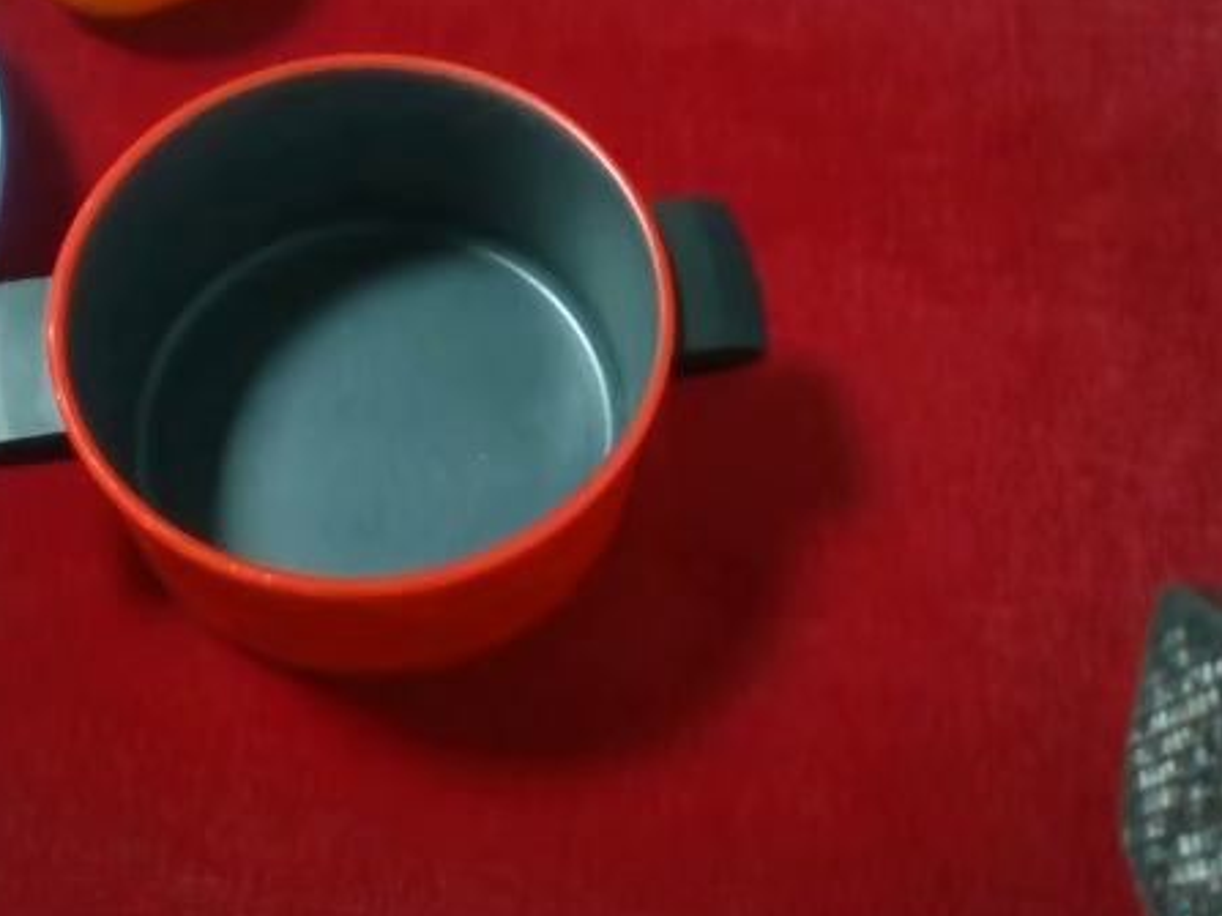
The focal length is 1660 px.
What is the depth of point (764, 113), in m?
0.493
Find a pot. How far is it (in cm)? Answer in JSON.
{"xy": [367, 627], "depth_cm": 36.6}
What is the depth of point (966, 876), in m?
0.385
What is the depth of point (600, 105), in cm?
49.6
